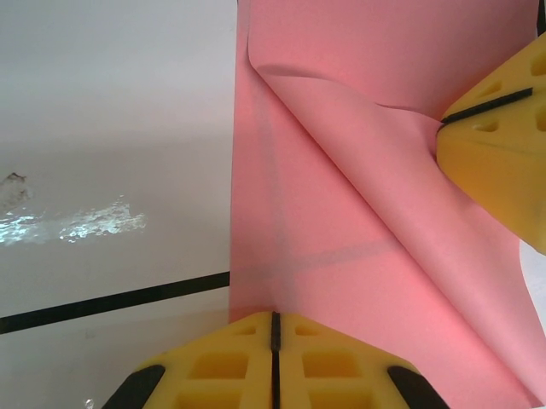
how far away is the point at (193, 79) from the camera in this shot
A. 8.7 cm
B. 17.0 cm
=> A
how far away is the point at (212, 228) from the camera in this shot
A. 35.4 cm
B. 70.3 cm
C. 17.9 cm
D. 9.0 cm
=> D
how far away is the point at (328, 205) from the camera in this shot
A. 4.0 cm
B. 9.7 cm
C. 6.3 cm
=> B
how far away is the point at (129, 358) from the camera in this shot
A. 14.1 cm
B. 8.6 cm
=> B
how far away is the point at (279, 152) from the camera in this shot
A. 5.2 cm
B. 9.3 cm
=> B
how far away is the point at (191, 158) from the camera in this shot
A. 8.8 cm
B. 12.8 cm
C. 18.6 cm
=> A
